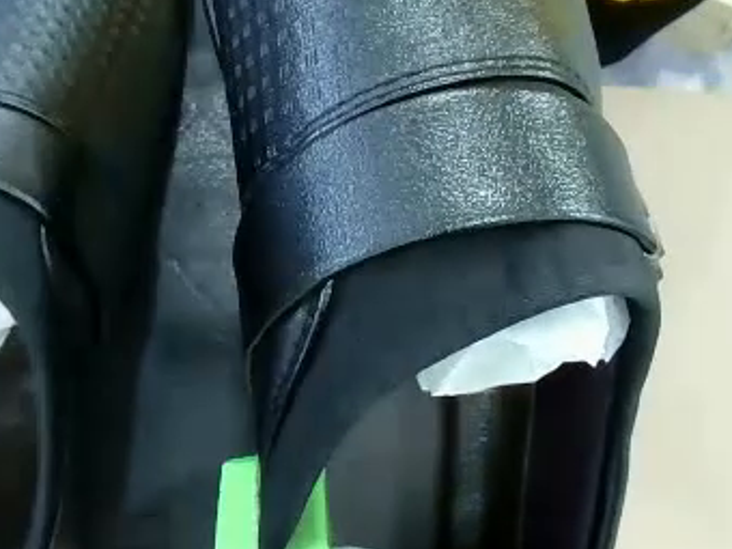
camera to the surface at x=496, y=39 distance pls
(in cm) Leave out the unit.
11.2
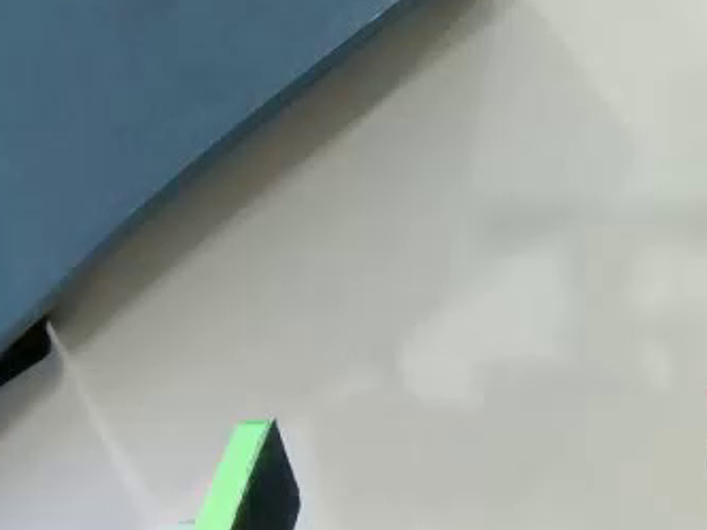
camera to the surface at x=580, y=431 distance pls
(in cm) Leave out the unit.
23.7
